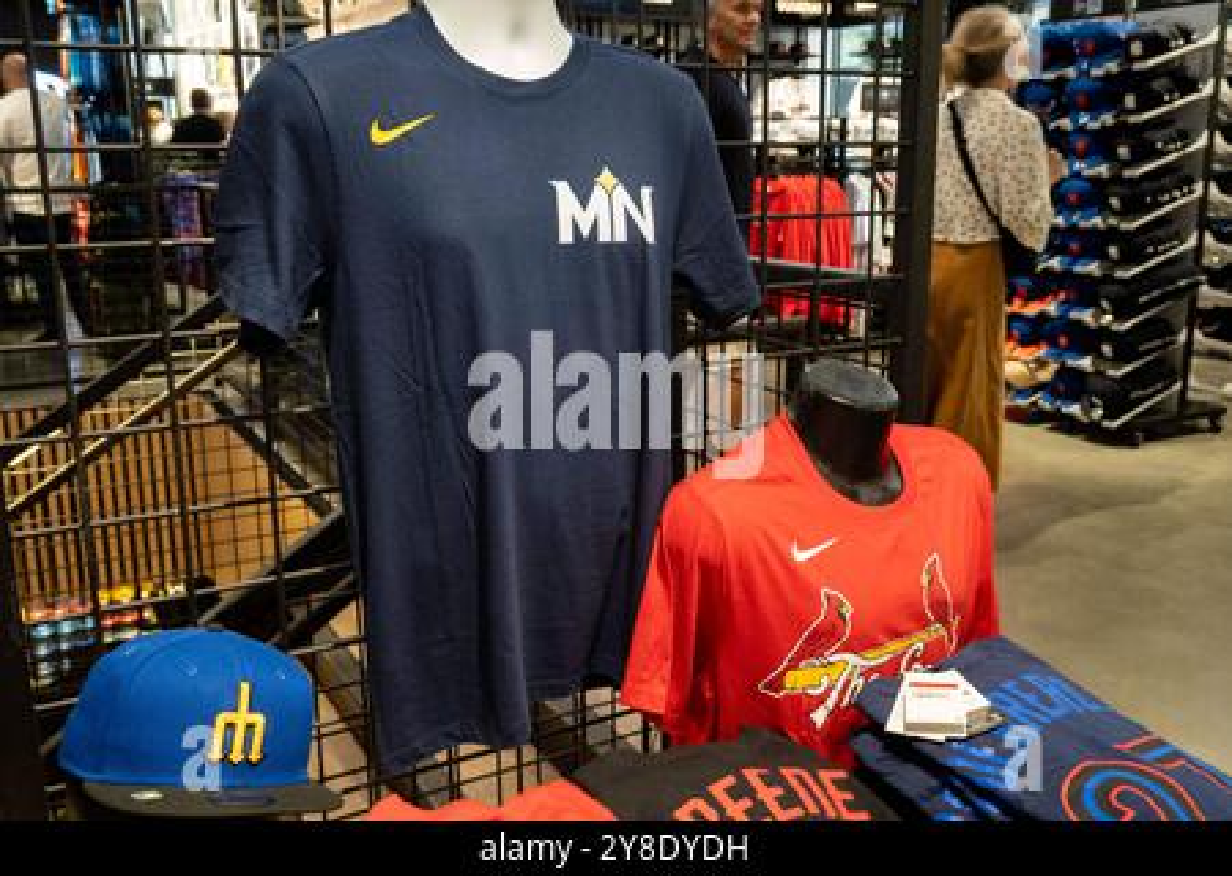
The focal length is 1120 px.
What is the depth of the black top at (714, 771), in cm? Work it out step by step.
Endpoints: (571, 777), (858, 777)
Real span ≈ 27.6 cm
Apparent span = 858 − 571 = 287 px
Depth = focal length × real span / apparent span = 1120 × 27.6 / 287 = 107.7 cm
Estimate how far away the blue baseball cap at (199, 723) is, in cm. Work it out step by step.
Endpoints: (59, 734), (315, 732)
Real span ≈ 25.8 cm
Apparent span = √((315 − 59)² + (734 − 732)²) = 256 px
Depth = focal length × real span / apparent span = 1120 × 25.8 / 256 = 112.9 cm
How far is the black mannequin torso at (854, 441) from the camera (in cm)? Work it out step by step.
Endpoints: (848, 360), (848, 499)
Real span ≈ 17.7 cm
Apparent span = 499 − 360 = 139 px
Depth = focal length × real span / apparent span = 1120 × 17.7 / 139 = 142.6 cm
